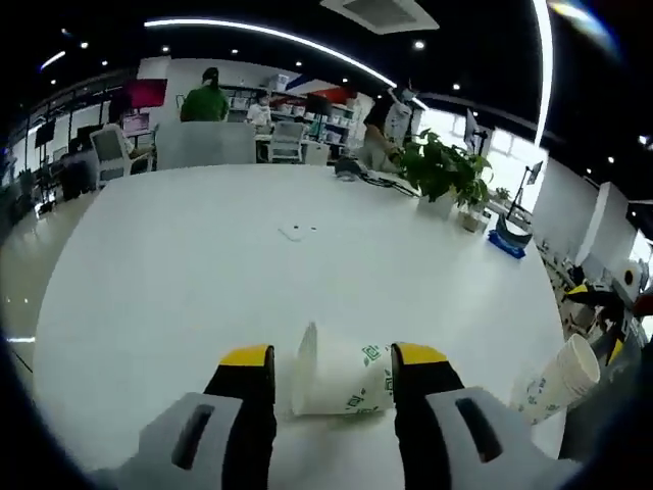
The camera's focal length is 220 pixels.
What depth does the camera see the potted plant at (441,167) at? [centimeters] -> 61.9
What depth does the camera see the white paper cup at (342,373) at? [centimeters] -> 11.5
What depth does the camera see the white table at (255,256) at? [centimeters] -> 30.7
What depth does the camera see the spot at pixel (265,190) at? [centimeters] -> 58.0
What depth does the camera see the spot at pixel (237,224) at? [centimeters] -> 38.2
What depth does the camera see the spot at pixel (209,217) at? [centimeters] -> 38.0
